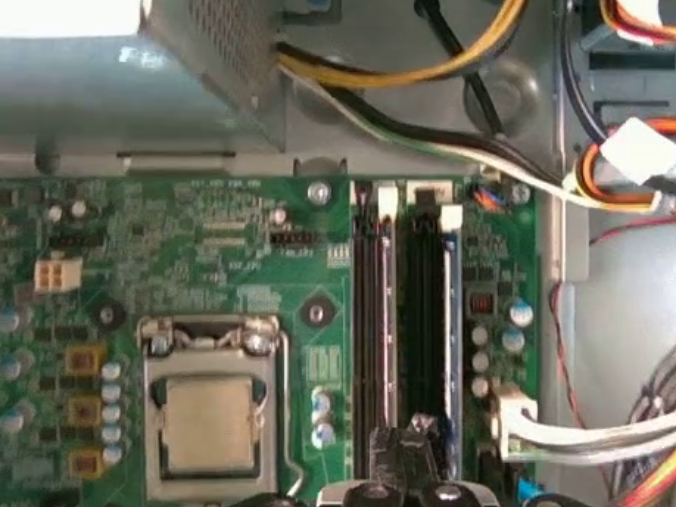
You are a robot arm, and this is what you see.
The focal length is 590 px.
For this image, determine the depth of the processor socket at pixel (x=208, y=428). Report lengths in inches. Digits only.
8.3
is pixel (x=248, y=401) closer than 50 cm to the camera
yes
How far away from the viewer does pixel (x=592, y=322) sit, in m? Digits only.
0.228
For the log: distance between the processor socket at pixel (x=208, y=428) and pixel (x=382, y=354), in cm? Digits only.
6.7
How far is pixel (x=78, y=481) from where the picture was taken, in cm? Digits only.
21.8
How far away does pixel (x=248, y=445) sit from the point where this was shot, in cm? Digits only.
21.1
